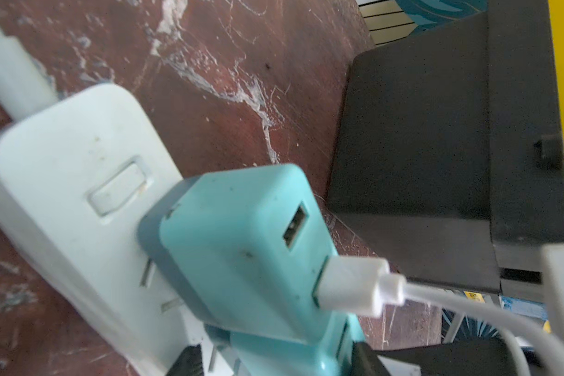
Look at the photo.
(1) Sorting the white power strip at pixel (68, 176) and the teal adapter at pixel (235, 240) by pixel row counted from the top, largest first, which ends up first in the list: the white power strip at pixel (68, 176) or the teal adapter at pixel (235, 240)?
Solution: The teal adapter
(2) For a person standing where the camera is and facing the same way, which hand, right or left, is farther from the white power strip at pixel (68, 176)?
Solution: Right
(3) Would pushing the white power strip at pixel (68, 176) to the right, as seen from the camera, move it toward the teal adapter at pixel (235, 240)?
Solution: Yes
